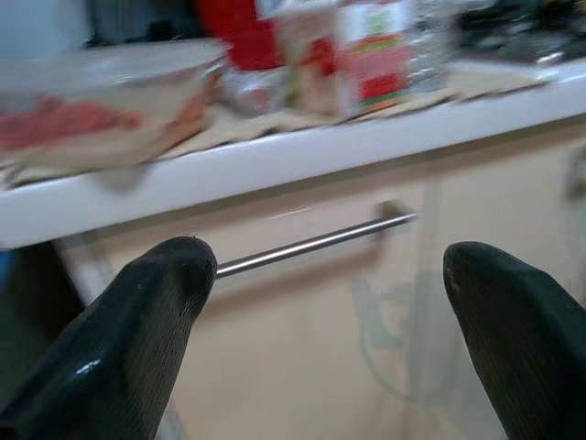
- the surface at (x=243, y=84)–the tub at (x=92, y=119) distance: 0.135 m
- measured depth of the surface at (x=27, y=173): 0.243 m
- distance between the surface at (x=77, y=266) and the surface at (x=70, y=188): 0.071 m
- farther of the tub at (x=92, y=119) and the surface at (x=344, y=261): the surface at (x=344, y=261)
